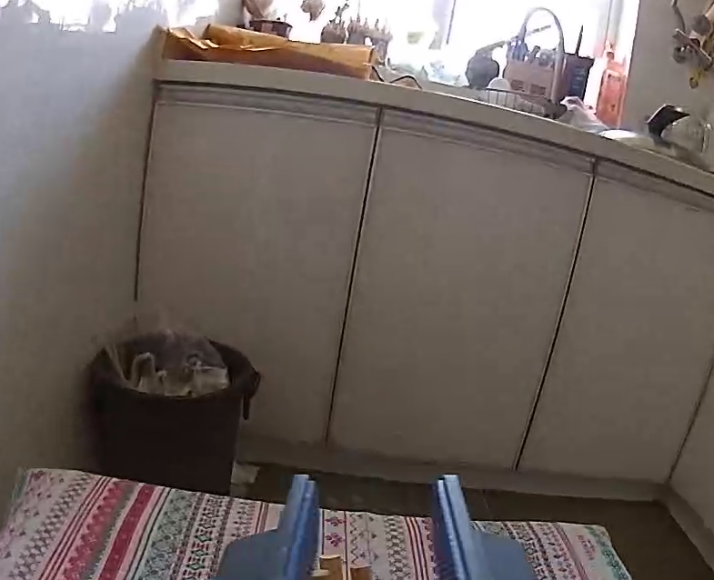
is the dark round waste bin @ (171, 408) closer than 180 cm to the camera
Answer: yep
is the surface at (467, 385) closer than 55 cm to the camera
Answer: nope
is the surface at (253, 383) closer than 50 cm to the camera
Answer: nope
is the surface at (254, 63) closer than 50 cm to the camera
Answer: nope
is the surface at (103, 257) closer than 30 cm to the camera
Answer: nope
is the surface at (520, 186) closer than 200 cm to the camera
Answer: yep
